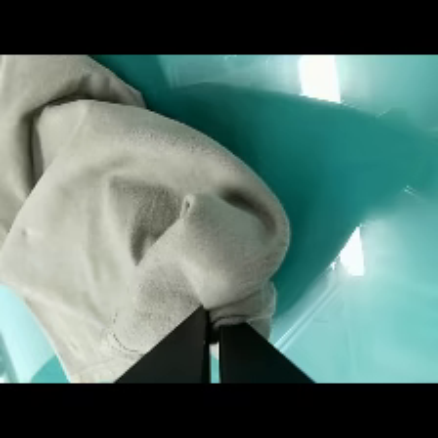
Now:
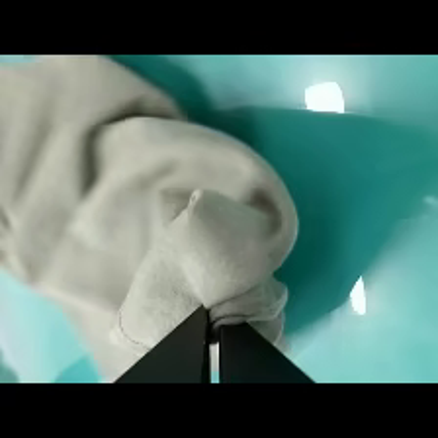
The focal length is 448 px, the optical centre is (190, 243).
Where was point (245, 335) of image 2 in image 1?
on the gripper
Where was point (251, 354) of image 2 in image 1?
on the gripper
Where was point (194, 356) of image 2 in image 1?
on the gripper
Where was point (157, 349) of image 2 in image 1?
on the gripper
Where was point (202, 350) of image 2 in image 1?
on the gripper
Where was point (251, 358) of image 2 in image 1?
on the gripper
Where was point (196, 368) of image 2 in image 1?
on the gripper
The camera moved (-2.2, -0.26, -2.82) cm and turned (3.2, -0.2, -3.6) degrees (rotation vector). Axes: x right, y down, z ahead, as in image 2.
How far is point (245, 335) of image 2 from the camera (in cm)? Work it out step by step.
In image 1: it moves with the camera, so can't triangulate
Estimated depth ≈ 13.3 cm
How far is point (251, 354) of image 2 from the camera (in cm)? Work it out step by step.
In image 1: it moves with the camera, so can't triangulate
Estimated depth ≈ 11.9 cm
